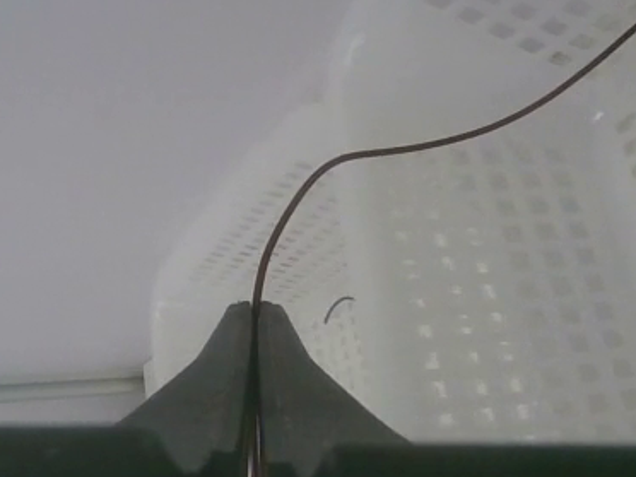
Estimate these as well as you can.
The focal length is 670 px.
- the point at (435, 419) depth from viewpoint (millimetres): 216
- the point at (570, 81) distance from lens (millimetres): 264
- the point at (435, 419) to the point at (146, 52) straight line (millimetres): 173
